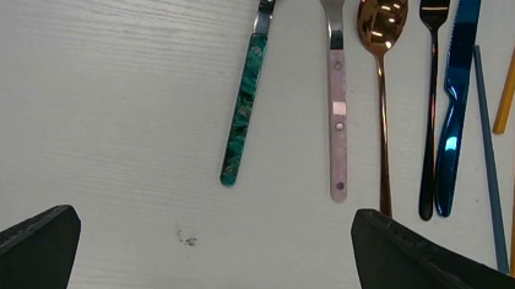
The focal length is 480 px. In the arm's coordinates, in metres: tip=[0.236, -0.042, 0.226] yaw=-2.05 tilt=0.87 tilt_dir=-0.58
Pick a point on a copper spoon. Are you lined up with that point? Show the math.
Copper spoon: at (379, 52)
Where the gripper would land, going straight down: (191, 181)
Offset right in the image ≈ 0.142 m
Offset up in the image ≈ 0.100 m
Image right, in the arm's axes = (cos(yaw), sin(yaw)) = (cos(-2.05), sin(-2.05)) = (-0.461, -0.887)
Image up, in the arm's axes = (-sin(yaw), cos(yaw)) = (0.887, -0.461)
Move = offset right * image right + offset up * image up = 0.142 * (-0.461, -0.887) + 0.100 * (0.887, -0.461) = (0.023, -0.172) m
Goal = tip + move = (0.236, -0.042) + (0.023, -0.172) = (0.259, -0.214) m
Length of the move = sqrt(0.023^2 + (-0.172)^2) = 0.174 m
Lined up (within 0.02 m)? 0.174 >= 0.02, so no
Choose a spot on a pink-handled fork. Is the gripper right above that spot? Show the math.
Pink-handled fork: at (336, 58)
Where the gripper would land, going straight down: (191, 181)
Offset right in the image ≈ 0.108 m
Offset up in the image ≈ 0.093 m
Image right, in the arm's axes = (cos(yaw), sin(yaw)) = (cos(-2.05), sin(-2.05)) = (-0.461, -0.887)
Image up, in the arm's axes = (-sin(yaw), cos(yaw)) = (0.887, -0.461)
Move = offset right * image right + offset up * image up = 0.108 * (-0.461, -0.887) + 0.093 * (0.887, -0.461) = (0.033, -0.139) m
Goal = tip + move = (0.236, -0.042) + (0.033, -0.139) = (0.269, -0.181) m
Length of the move = sqrt(0.033^2 + (-0.139)^2) = 0.143 m
Lined up (within 0.02 m)? 0.143 >= 0.02, so no
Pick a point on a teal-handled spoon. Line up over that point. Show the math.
Teal-handled spoon: at (261, 45)
Where the gripper would land, going straight down: (191, 181)
Offset right in the image ≈ 0.050 m
Offset up in the image ≈ 0.101 m
Image right, in the arm's axes = (cos(yaw), sin(yaw)) = (cos(-2.05), sin(-2.05)) = (-0.461, -0.887)
Image up, in the arm's axes = (-sin(yaw), cos(yaw)) = (0.887, -0.461)
Move = offset right * image right + offset up * image up = 0.050 * (-0.461, -0.887) + 0.101 * (0.887, -0.461) = (0.067, -0.091) m
Goal = tip + move = (0.236, -0.042) + (0.067, -0.091) = (0.303, -0.133) m
Length of the move = sqrt(0.067^2 + (-0.091)^2) = 0.113 m
Lined up before the move (within 0.02 m)? 0.113 >= 0.02, so no
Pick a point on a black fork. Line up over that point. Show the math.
Black fork: at (435, 70)
Where the gripper would land, going straight down: (191, 181)
Offset right in the image ≈ 0.190 m
Offset up in the image ≈ 0.087 m
Image right, in the arm's axes = (cos(yaw), sin(yaw)) = (cos(-2.05), sin(-2.05)) = (-0.461, -0.887)
Image up, in the arm's axes = (-sin(yaw), cos(yaw)) = (0.887, -0.461)
Move = offset right * image right + offset up * image up = 0.190 * (-0.461, -0.887) + 0.087 * (0.887, -0.461) = (-0.010, -0.209) m
Goal = tip + move = (0.236, -0.042) + (-0.010, -0.209) = (0.226, -0.251) m
Length of the move = sqrt((-0.010)^2 + (-0.209)^2) = 0.209 m
Lined up before the move (within 0.02 m)? 0.209 >= 0.02, so no
